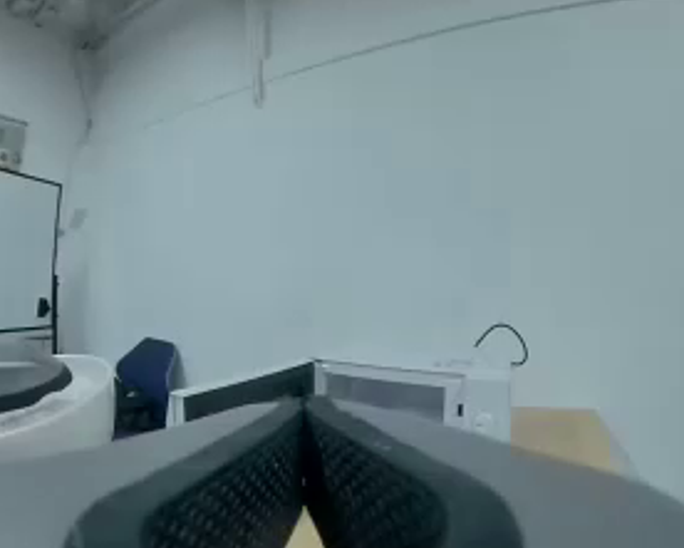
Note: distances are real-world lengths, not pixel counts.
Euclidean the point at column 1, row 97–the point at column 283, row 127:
206.8 cm
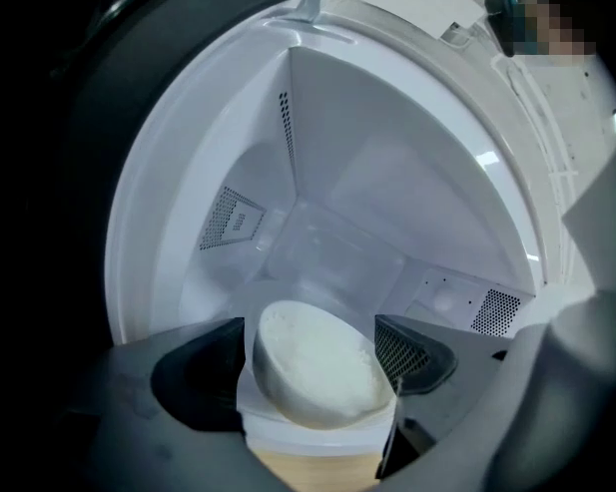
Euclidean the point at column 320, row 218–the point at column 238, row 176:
20.2 cm
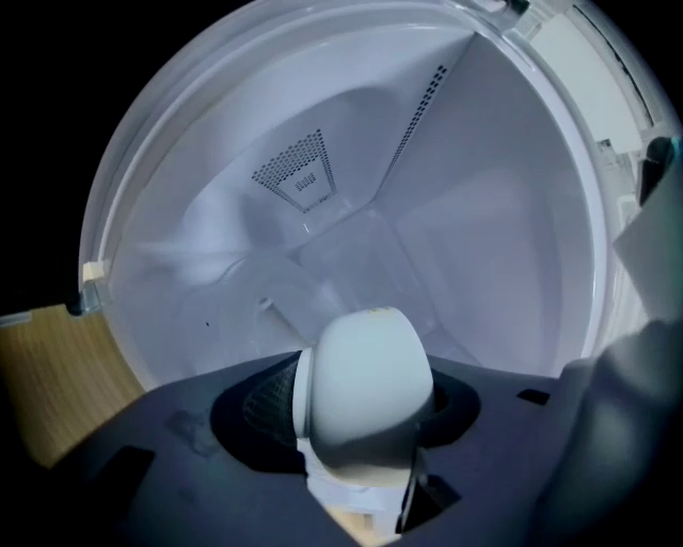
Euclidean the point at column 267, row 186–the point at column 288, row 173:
1.9 cm
